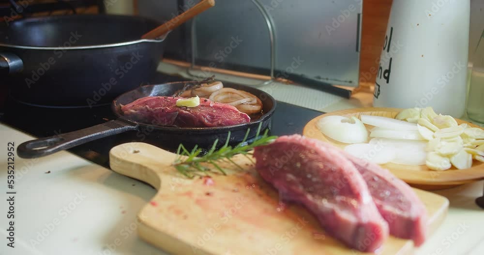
Check the length of the onion ring in pan near <238, 99>. A rough figure will do. Answer in a sentence.
Answer:
The object referred to as the onion ring in pan near <238, 99> is roughly 3 inches long.
For the onion ring in pan near <238, 99> and the raw steak near <324, 189>, which is farther from the camera? Answer in a sentence.
Answer:
Out of the onion ring in pan near <238, 99> and the raw steak near <324, 189>, the one further from the camera is the onion ring in pan.
